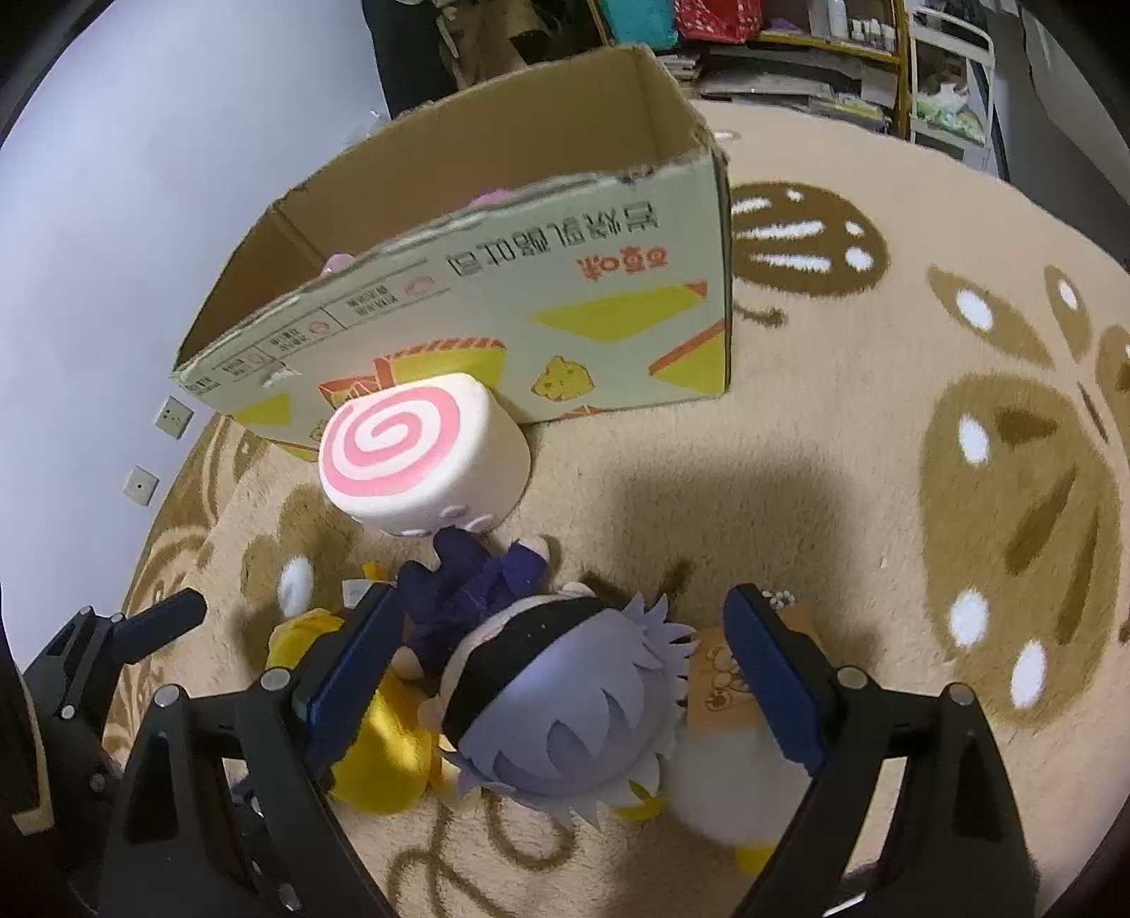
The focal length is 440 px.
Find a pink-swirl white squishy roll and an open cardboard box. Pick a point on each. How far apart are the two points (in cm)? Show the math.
Pink-swirl white squishy roll: pixel (417, 452), depth ≈ 14.4 cm
Open cardboard box: pixel (566, 325), depth ≈ 13.4 cm
Gap across the image ≈ 6.5 cm
Depth gap = 14.4 - 13.4 = 1.0 cm
Total distance = √(gap across the image² + depth gap²) = √(6.5² + 1.0²) = 6.6 cm
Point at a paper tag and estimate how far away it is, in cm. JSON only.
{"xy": [720, 686], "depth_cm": 10.4}
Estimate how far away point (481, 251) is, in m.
0.10
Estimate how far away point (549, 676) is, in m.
0.10
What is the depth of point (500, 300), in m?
0.12
